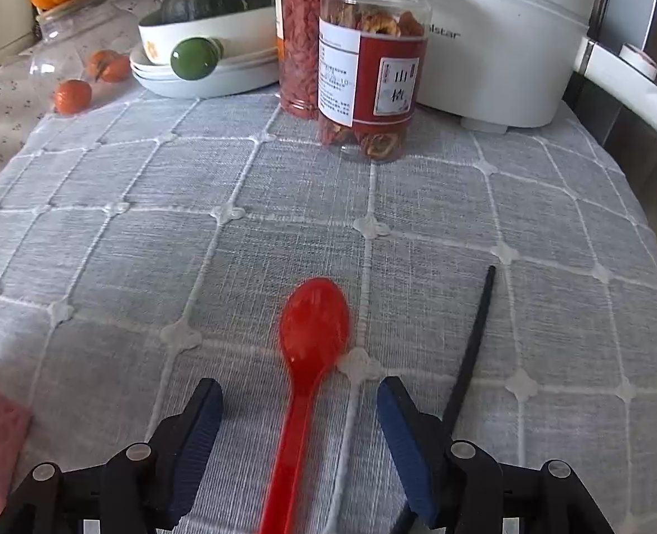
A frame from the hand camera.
What's the depth of point (33, 411) in this frame?
A) 10.0 centimeters
B) 5.5 centimeters

A

If I drew a straight line from point (133, 176) to point (335, 236), how long would it be?
A) 24.5 centimeters
B) 13.6 centimeters

B

distance camera point (145, 98)
A) 16.8 centimeters
B) 25.6 centimeters
C) 11.0 centimeters
D) 39.1 centimeters

B

depth from camera for the red spoon at (299, 407)
A) 11.3 centimeters
B) 7.8 centimeters

A

Camera distance of point (335, 236)?
A) 16.2 centimeters
B) 25.6 centimeters

A

